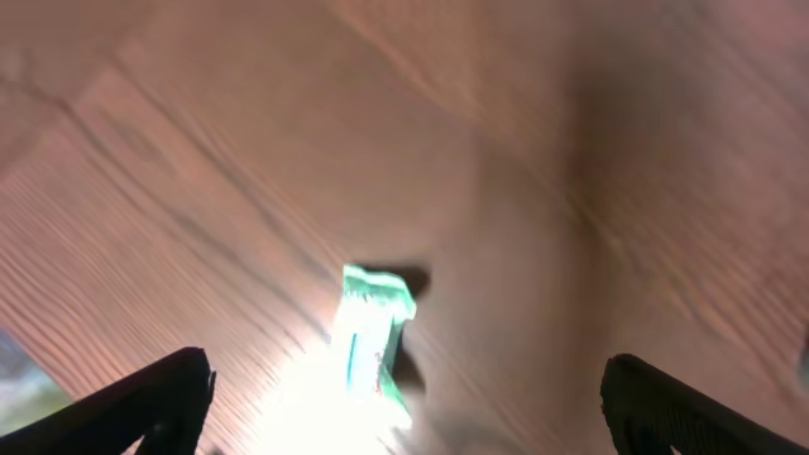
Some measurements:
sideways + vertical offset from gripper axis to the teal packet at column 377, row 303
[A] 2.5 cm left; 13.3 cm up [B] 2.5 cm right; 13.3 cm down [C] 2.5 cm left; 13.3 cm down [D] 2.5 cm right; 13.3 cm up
C
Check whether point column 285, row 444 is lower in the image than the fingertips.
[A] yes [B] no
A
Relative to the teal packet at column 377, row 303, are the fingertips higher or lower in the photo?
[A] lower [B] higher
A
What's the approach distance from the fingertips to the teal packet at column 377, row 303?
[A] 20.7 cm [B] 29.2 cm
A
